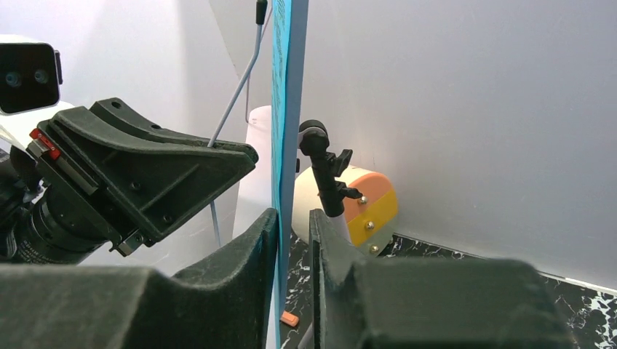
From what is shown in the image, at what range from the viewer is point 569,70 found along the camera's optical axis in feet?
1.606

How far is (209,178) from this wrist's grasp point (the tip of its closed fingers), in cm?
8.2

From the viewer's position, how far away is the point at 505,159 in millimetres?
617

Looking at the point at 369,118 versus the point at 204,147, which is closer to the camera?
the point at 204,147

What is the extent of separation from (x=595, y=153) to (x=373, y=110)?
41.8cm

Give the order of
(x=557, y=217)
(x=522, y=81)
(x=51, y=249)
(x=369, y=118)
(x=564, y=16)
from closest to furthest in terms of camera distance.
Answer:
1. (x=51, y=249)
2. (x=564, y=16)
3. (x=522, y=81)
4. (x=557, y=217)
5. (x=369, y=118)

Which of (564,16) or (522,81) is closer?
(564,16)

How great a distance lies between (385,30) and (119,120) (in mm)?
581

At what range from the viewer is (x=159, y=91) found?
2.614ft

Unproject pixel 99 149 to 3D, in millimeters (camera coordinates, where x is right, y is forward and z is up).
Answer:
(-131, 195, 18)

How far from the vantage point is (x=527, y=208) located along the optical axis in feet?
2.089

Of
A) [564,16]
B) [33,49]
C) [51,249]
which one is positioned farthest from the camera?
[564,16]

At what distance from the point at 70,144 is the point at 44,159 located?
0.060 feet

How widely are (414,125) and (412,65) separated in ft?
0.434

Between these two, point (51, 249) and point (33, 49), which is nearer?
point (33, 49)

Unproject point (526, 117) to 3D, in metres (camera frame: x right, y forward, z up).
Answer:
(0.388, 0.558, 0.108)

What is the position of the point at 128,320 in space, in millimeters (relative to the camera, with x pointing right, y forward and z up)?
(-19, 32, -15)

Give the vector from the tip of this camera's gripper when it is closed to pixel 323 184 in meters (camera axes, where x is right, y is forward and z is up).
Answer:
(0.024, 0.206, 0.010)

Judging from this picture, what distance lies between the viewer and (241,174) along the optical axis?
0.679 ft

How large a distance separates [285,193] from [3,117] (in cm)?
19.8

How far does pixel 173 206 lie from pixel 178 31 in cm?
77.3

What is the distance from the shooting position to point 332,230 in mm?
111

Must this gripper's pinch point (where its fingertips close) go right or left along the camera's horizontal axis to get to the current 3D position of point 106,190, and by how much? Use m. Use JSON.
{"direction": "left", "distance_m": 0.122}

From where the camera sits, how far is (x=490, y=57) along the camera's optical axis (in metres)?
0.550

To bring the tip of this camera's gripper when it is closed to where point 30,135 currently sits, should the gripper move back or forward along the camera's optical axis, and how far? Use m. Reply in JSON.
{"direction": "forward", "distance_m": 0.039}

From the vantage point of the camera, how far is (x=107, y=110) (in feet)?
0.689

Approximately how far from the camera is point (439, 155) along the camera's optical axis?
70.5 cm
